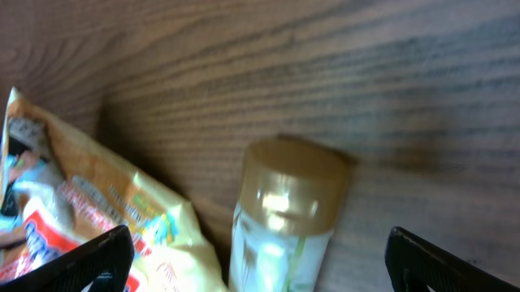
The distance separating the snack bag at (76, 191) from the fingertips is 0.11m.
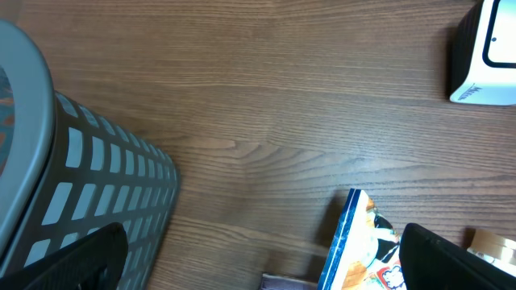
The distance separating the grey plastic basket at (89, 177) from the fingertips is 0.15m.
